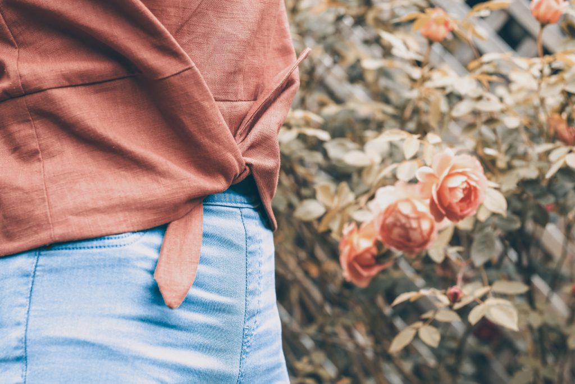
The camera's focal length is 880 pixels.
[INFO] the pale leaf located at (509, 287) z distance from camera (centimetres): 118
[INFO] the pale leaf located at (509, 287) real-world length (centimetres): 5
[INFO] the pink rose located at (453, 185)_width (centimetres): 8
[INFO] the pink rose located at (453, 185) distance from viewpoint (centimetres): 103
